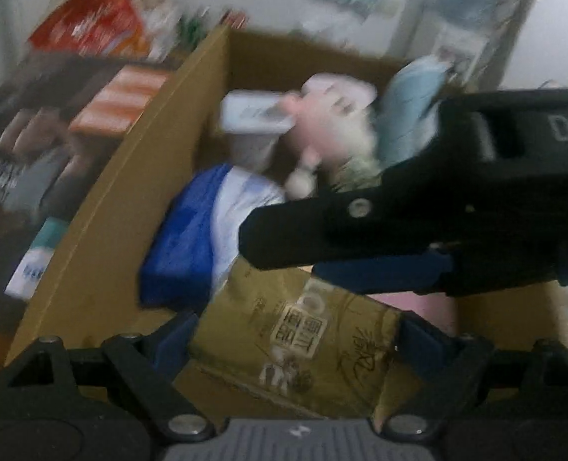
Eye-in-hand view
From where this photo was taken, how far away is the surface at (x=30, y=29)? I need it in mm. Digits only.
987
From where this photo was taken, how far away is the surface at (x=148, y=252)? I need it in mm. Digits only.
277
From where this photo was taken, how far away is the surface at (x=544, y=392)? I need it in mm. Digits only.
59
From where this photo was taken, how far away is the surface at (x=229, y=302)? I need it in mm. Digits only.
129
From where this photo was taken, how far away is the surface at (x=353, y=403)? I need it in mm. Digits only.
114
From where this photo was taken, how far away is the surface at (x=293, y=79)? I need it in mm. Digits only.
399
